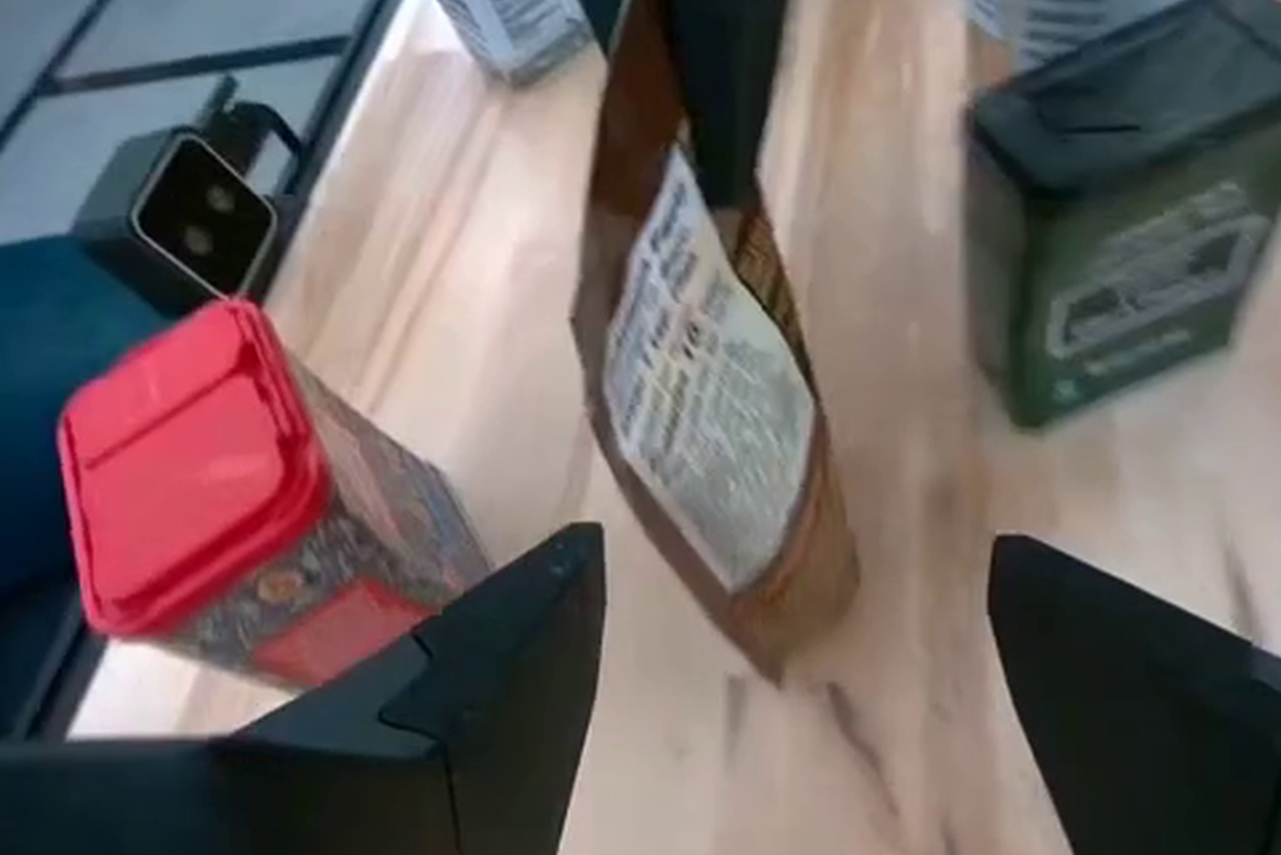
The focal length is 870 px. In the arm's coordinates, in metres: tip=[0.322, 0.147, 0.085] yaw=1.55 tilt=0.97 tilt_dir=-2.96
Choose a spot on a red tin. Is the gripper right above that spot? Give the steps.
Red tin: at (227, 504)
Spot straight below the gripper: (898, 734)
Gap right in the image: about -0.103 m
Gap up in the image: about 0.027 m
Image right, in the arm's axes = (cos(yaw), sin(yaw)) = (cos(1.55), sin(1.55)) = (0.021, 1.000)
Image up, in the arm's axes = (-sin(yaw), cos(yaw)) = (-1.000, 0.021)
Move = gap right * image right + gap up * image up = -0.103 * (0.021, 1.000) + 0.027 * (-1.000, 0.021) = (-0.029, -0.102) m
Target = tip + move = (0.322, 0.147) + (-0.029, -0.102) = (0.293, 0.045) m
Length of the move = sqrt((-0.029)^2 + (-0.102)^2) = 0.106 m
Lined up (within 0.02 m)? 0.106 >= 0.02, so no
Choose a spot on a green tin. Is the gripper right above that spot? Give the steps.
Green tin: at (1146, 201)
Spot straight below the gripper: (898, 734)
Gap right in the image: about 0.060 m
Gap up in the image: about 0.069 m
Image right, in the arm's axes = (cos(yaw), sin(yaw)) = (cos(1.55), sin(1.55)) = (0.021, 1.000)
Image up, in the arm's axes = (-sin(yaw), cos(yaw)) = (-1.000, 0.021)
Move = gap right * image right + gap up * image up = 0.060 * (0.021, 1.000) + 0.069 * (-1.000, 0.021) = (-0.068, 0.061) m
Target = tip + move = (0.322, 0.147) + (-0.068, 0.061) = (0.254, 0.208) m
Length of the move = sqrt((-0.068)^2 + 0.061^2) = 0.091 m
Lined up (within 0.02 m)? 0.091 >= 0.02, so no
